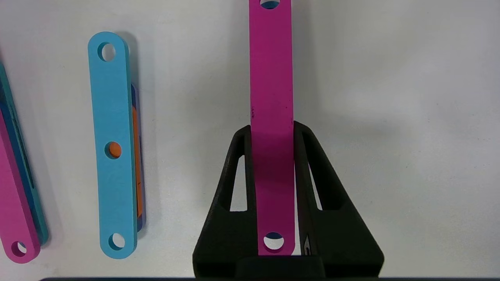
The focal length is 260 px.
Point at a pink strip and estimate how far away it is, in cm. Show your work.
Position in the image: (271, 71)
Edge pixels: (251, 127), (293, 127)
Apparent size = 293 - 251 = 42 px
Real size ≈ 1.9 cm
Depth = focal length × real size / apparent size = 260 × 1.9 / 42 = 11.8 cm
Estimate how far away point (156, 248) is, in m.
0.15
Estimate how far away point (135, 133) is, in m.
0.14
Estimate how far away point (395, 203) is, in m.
0.13
